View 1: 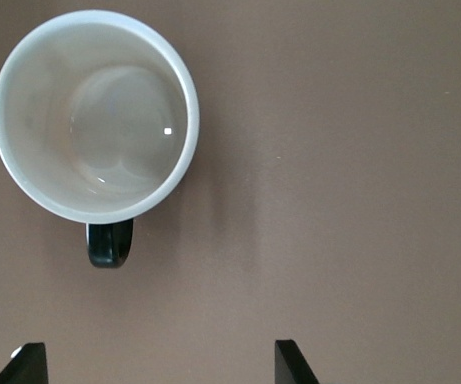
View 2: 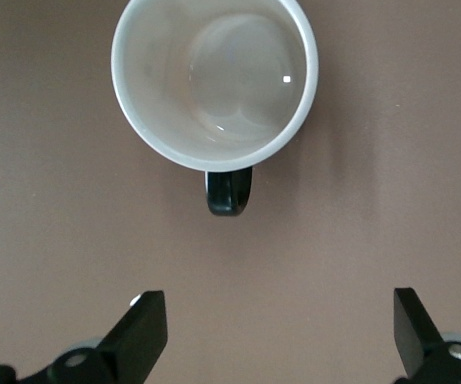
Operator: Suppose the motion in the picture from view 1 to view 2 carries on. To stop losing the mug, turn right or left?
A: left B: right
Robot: B
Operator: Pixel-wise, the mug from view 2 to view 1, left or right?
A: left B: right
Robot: A
